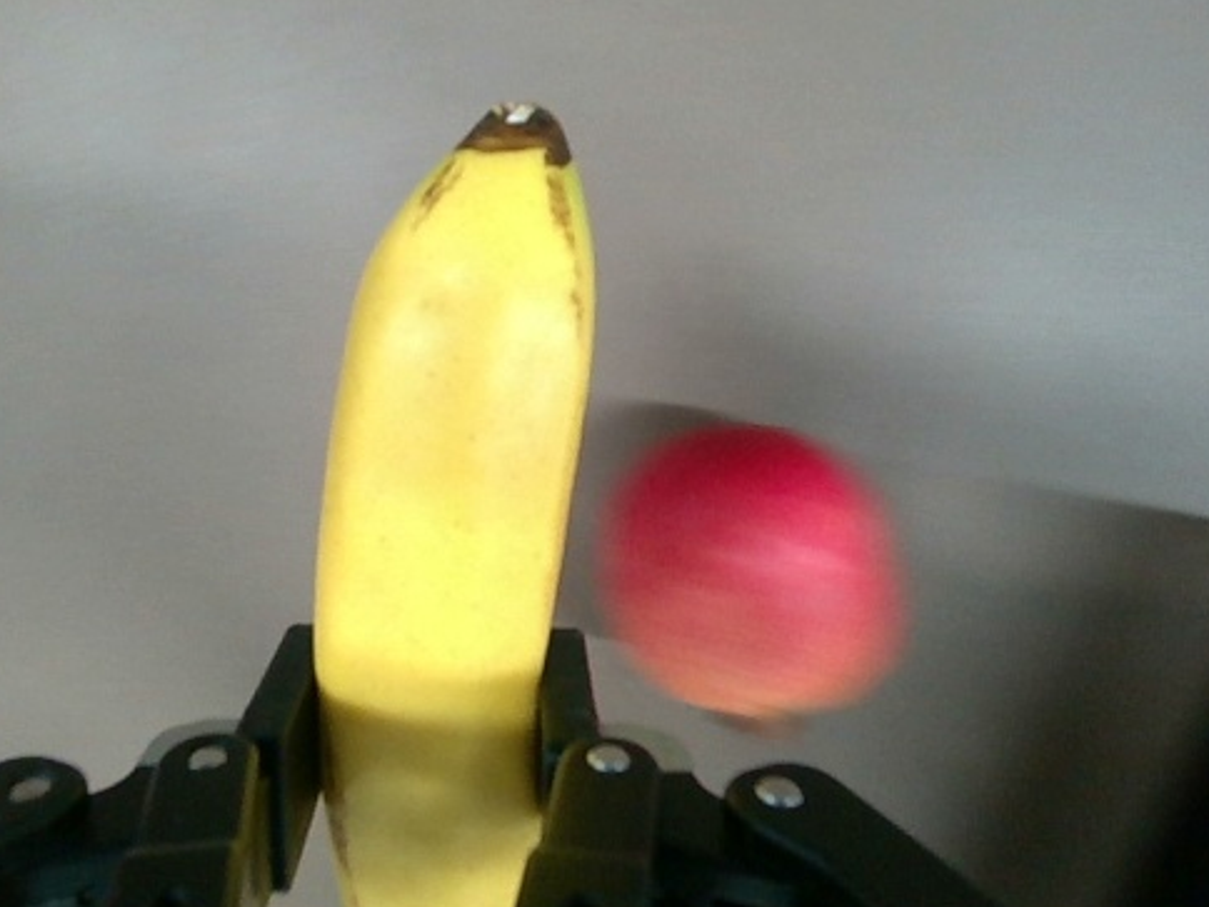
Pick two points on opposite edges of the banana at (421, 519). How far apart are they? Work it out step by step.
Real size ≈ 3.4 cm
Opposite edges: (324, 508), (562, 535)
Size in pixels = √((562 − 324)² + (535 − 508)²) = 240 px
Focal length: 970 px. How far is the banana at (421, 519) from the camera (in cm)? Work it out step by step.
Distance = focal length × real size / size in pixels = 970 × 3.4 / 240 = 13.7 cm
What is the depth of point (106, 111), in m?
0.31
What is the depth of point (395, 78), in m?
0.30
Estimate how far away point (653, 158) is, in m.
0.30
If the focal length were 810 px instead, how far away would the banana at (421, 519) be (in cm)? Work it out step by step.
Distance = focal length × real size / size in pixels = 810 × 3.4 / 240 = 11.5 cm
